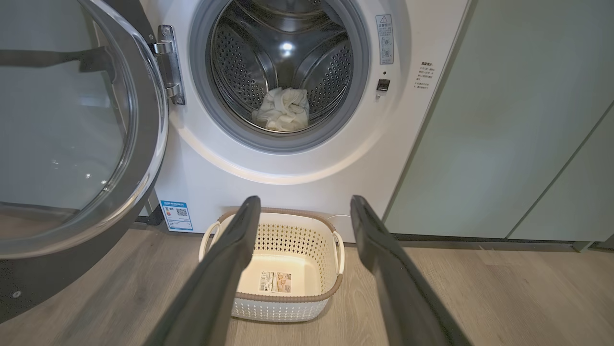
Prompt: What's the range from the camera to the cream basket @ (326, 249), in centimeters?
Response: approx. 59.3 centimeters

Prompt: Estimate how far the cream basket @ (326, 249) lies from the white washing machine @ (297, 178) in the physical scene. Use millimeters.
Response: approx. 197 millimeters

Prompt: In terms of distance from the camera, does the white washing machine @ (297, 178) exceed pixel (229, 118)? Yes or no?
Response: yes

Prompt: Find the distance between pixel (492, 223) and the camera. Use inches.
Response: approx. 26.0 inches

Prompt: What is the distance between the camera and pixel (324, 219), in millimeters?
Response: approx. 589 millimeters

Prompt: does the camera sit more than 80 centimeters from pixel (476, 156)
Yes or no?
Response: no

